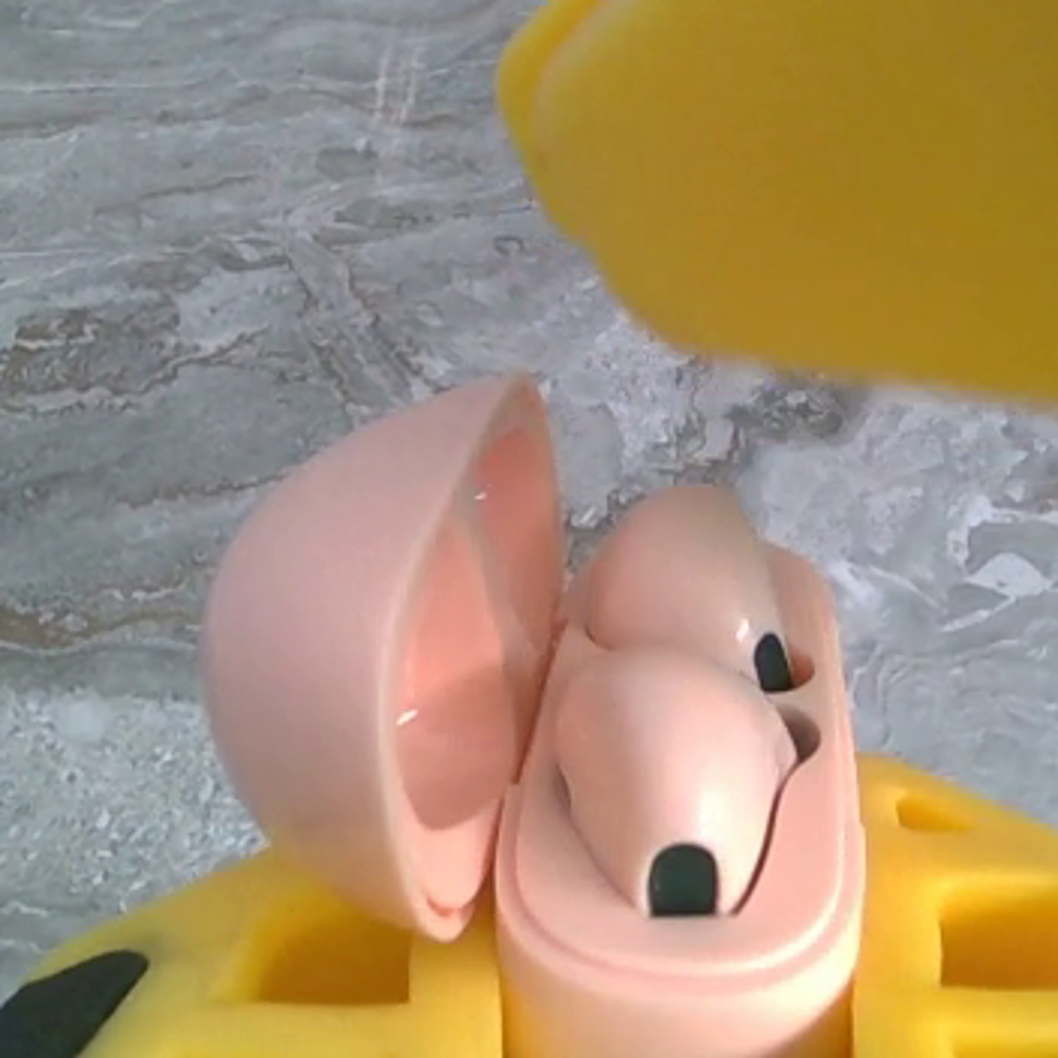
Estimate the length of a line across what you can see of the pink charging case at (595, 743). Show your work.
True size ≈ 3.7 cm
Endpoints: (217, 743), (852, 743)
Size in the image = 852 - 217 = 635 px
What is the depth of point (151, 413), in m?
0.359
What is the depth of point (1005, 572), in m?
0.432
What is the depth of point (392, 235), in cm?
46.4
